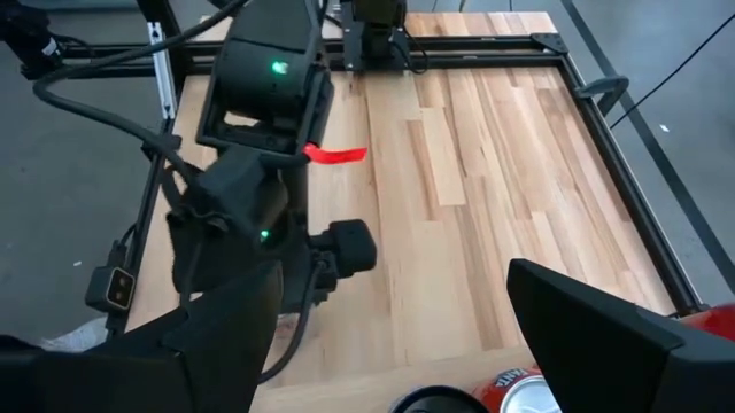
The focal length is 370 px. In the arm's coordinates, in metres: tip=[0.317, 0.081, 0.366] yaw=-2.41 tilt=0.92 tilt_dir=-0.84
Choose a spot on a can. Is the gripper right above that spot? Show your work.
Can: at (517, 394)
Going straight down, the gripper lands at: (373, 381)
Gap right in the picture ≈ 0.073 m
Gap up in the picture ≈ -0.021 m
Picture right, in the arm's axes = (cos(yaw), sin(yaw)) = (cos(-2.41), sin(-2.41)) = (-0.744, -0.668)
Picture up, in the arm's axes = (-sin(yaw), cos(yaw)) = (0.668, -0.744)
Move = gap right · picture right + gap up · picture up = 0.073 · (-0.744, -0.668) + (-0.021) · (0.668, -0.744) = (-0.068, -0.033) m
Target = tip + move = (0.317, 0.081) + (-0.068, -0.033) = (0.249, 0.048) m
Distance to move = √((-0.068)² + (-0.033)²) = 0.076 m
Lined up (within 0.02 m)? 0.076 ≥ 0.02, so no
